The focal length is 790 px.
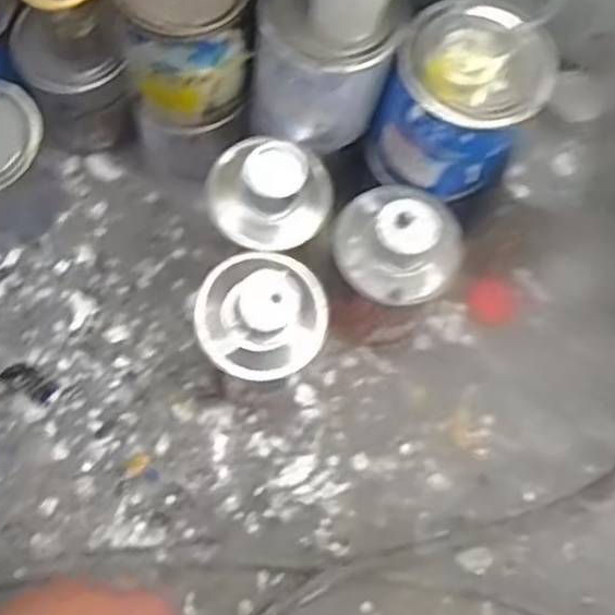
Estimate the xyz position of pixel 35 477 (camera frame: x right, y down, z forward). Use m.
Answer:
(-0.239, 0.145, 0.709)

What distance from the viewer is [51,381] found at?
2.387 ft

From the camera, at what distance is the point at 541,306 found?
786 mm

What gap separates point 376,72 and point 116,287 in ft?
1.102

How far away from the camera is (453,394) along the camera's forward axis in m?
0.768

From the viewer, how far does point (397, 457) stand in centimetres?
74.6

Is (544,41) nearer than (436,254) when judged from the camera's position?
Yes

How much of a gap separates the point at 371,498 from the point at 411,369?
0.406 ft

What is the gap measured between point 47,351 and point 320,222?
0.288m

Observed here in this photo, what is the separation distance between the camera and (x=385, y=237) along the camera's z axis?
0.605 metres

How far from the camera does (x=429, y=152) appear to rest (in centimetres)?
61.3

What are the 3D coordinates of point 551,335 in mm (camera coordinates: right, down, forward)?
(230, 23, 778)

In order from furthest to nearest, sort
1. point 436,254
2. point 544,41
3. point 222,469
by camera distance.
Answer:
point 222,469 → point 436,254 → point 544,41

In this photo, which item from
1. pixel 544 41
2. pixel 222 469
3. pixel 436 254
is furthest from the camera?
pixel 222 469

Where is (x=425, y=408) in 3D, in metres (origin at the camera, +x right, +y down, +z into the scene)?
(0.108, 0.089, 0.762)

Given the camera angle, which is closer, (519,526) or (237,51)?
(237,51)

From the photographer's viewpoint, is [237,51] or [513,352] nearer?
[237,51]

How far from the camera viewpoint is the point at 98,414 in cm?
72.6

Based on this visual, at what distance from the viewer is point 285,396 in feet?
2.459

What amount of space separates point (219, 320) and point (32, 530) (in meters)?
0.260

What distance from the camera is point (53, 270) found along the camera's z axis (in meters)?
0.758

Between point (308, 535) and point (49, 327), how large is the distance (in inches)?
11.77

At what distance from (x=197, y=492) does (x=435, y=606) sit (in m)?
0.219
